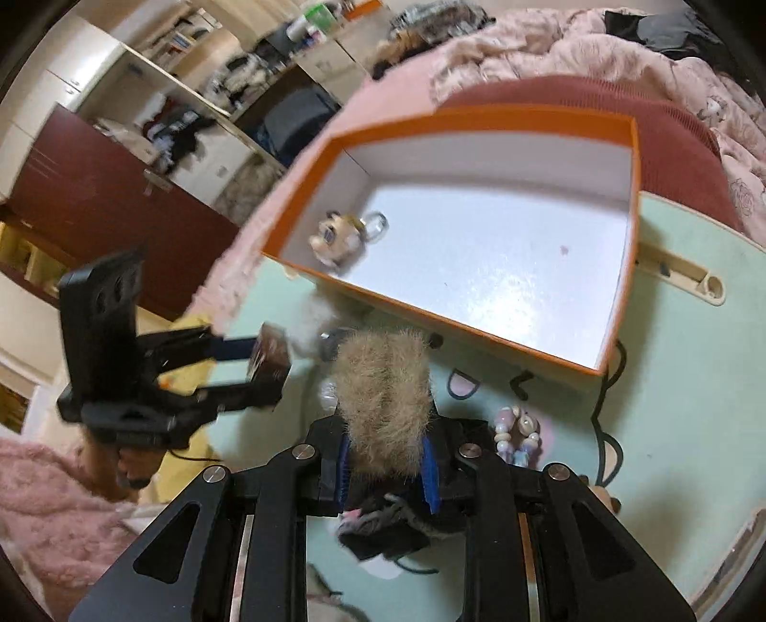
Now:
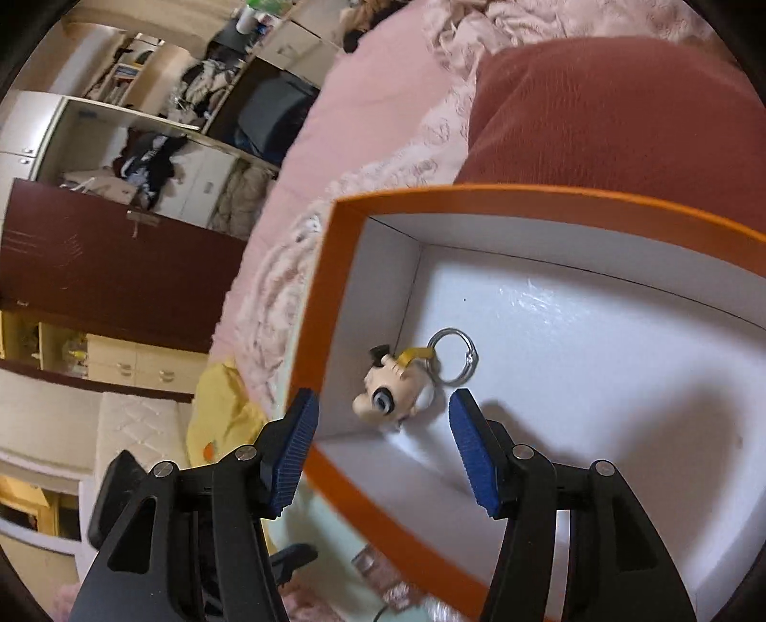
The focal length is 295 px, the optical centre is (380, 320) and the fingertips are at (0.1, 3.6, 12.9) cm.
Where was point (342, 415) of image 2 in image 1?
[301, 257]
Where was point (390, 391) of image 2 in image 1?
[334, 229]
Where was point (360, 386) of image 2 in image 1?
[316, 232]
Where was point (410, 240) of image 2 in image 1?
[364, 173]
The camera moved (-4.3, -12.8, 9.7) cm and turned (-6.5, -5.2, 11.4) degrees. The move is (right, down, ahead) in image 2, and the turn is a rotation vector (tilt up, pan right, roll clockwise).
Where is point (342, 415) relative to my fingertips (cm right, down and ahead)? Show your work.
Same point in image 1: (301, 257)
Lens distortion: small
With the camera's turn undone = (301, 257) rotated by (6.5, 5.2, -11.4) degrees = (313, 238)
Disparity in y = 238 - 415 = -177 px
Pixels from centre = 238 - 320 = -82 px
Depth = (focal length * move down - pixels from centre * move ahead) / disparity = (295 * (-12.8) - (-82) * 9.7) / (-177) = (-3776 - (-795.4)) / (-177) = -2980.6 / (-177) = 16.8 cm
Right of the camera: about -2.3 cm
Down from the camera: about 5.6 cm
Offset = (right, down, depth) - fingertips = (-2.3, 5.6, 16.8) - (0.1, 3.6, 12.9) = (-2.4, 2.0, 3.9) cm
Between the fingers? no
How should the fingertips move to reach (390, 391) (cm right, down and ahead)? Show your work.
Same point in image 1: (334, 229)
Lens distortion: small
With the camera's turn undone = (334, 229) rotated by (6.5, 5.2, -11.4) degrees = (339, 201)
Disparity in y = 201 - 391 = -190 px
Pixels from centre = 201 - 320 = -119 px
Depth = (focal length * move down - pixels from centre * move ahead) / disparity = (295 * (-12.8) - (-119) * 9.7) / (-190) = (-3776 - (-1154.3)) / (-190) = -2621.7 / (-190) = 13.8 cm
Right of the camera = (x - centre x) * depth / focal length = (390 - 380) * 13.8 / 295 = 0.5 cm
Down from the camera = (y - centre y) * depth / focal length = (391 - 320) * 13.8 / 295 = 3.3 cm
Offset = (right, down, depth) - fingertips = (0.5, 3.3, 13.8) - (0.1, 3.6, 12.9) = (0.4, -0.3, 0.9) cm
Between the fingers? maybe
